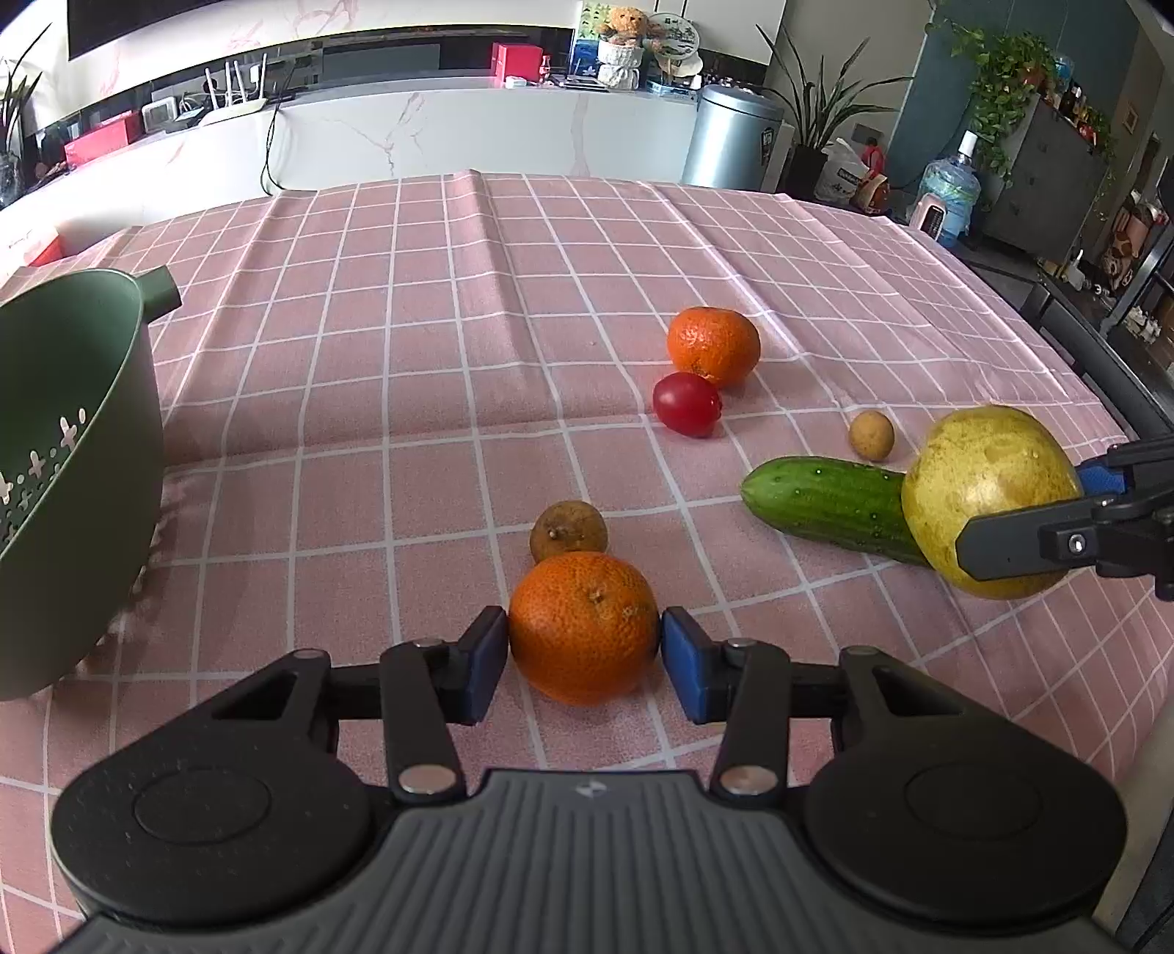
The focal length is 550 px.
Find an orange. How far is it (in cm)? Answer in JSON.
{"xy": [584, 626], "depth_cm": 13.9}
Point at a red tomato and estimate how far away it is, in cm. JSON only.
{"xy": [687, 404], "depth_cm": 23.9}
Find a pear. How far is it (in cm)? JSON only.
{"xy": [991, 492], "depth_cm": 12.9}
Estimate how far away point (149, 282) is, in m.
0.146
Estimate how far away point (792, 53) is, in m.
1.440
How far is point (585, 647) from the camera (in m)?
0.138
